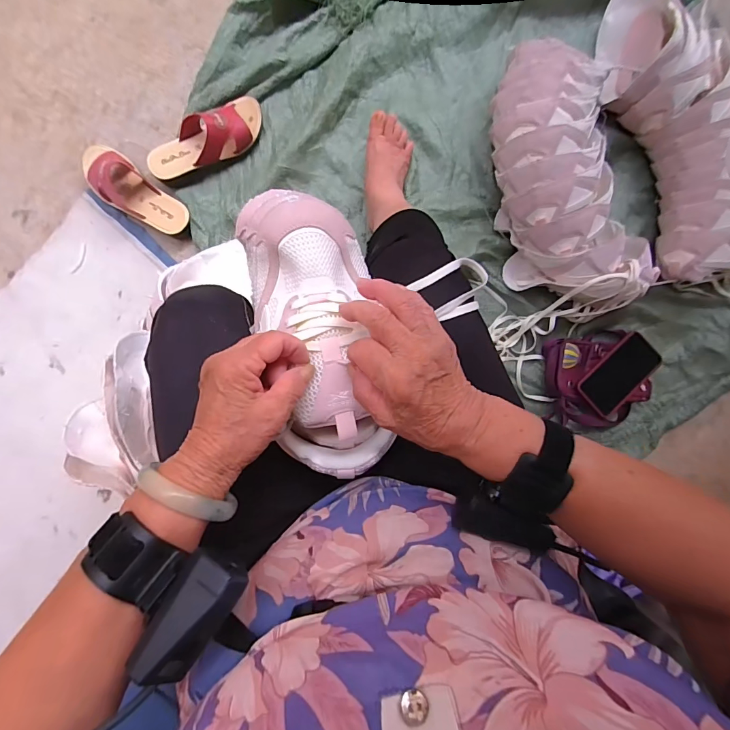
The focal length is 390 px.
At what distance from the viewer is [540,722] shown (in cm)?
16.3

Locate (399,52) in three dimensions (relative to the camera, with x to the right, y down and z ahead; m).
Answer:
(0.065, -0.589, 0.737)

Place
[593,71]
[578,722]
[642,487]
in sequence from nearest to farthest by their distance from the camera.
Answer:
1. [578,722]
2. [642,487]
3. [593,71]

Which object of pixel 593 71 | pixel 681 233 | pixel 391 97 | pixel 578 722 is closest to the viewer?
pixel 578 722

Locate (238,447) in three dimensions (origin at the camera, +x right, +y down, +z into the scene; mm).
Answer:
(-82, 53, 253)

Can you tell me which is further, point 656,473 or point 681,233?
point 681,233

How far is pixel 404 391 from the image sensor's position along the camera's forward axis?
10.29 inches

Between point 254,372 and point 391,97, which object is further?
point 391,97

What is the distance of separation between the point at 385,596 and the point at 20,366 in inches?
32.11

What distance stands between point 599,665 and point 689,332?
2.620 feet

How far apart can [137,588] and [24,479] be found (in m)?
0.69

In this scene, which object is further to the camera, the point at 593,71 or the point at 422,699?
the point at 593,71

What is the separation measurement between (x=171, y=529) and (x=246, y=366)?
10.9 centimetres

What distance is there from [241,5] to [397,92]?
305 mm

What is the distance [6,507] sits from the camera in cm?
71.3

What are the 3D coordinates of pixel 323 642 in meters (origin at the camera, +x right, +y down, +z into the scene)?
(-0.022, 0.149, 0.210)

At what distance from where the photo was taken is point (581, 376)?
28.14 inches

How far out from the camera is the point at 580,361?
720mm

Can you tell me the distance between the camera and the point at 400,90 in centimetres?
75.3

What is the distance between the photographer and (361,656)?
0.20 metres

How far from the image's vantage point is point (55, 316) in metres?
0.72

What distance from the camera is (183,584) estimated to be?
0.725ft

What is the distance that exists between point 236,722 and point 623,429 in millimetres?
791
